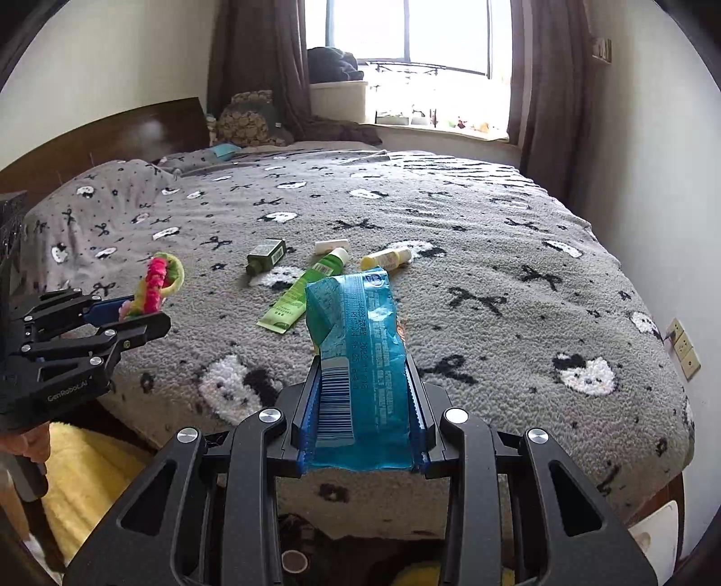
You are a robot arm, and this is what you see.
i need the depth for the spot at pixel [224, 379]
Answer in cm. 24.8 cm
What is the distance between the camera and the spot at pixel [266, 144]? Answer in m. 1.545 m
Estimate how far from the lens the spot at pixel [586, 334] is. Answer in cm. 27.4 cm
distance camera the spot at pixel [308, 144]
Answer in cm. 149.6 cm
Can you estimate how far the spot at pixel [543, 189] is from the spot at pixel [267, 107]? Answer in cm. 166.8 cm
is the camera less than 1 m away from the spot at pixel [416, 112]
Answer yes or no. No
